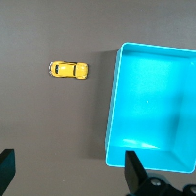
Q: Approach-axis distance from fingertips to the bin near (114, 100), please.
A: 12 in
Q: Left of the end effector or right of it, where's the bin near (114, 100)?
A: right
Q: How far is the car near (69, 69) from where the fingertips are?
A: 15 in
